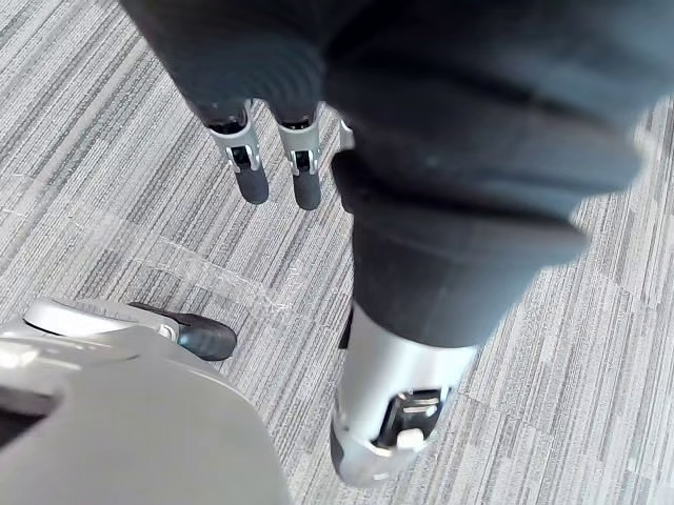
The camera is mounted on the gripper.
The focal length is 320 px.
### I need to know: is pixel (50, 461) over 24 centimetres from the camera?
No

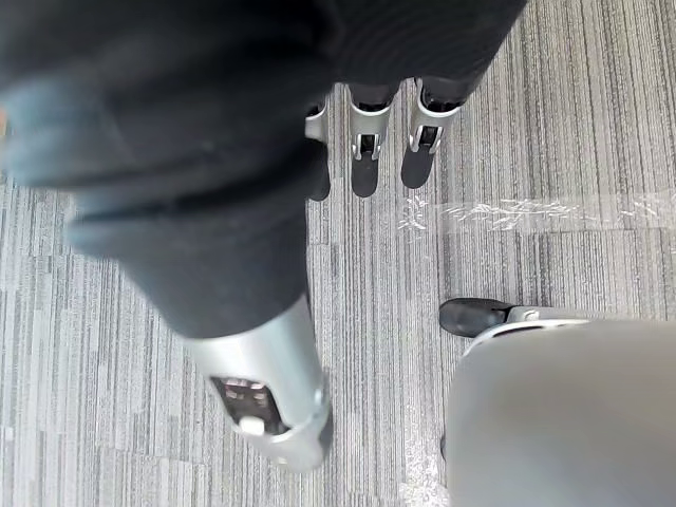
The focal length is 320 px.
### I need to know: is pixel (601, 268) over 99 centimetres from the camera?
No

